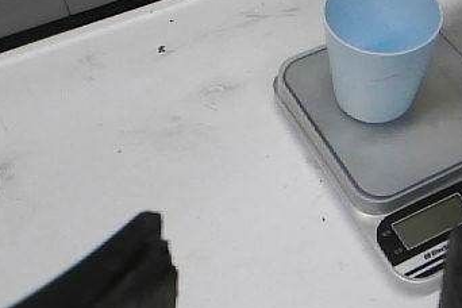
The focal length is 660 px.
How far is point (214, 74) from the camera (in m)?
0.544
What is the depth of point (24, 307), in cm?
8.3
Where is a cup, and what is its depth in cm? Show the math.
Position in the image: (382, 18)
Edge pixels: (327, 47), (432, 47)
Size in pixels = 432 - 327 = 105 px
Real size: about 6.5 cm
Distance = focal length * real size / size in pixels = 660 * 6.5 / 105 = 40.9 cm
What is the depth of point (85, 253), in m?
0.443
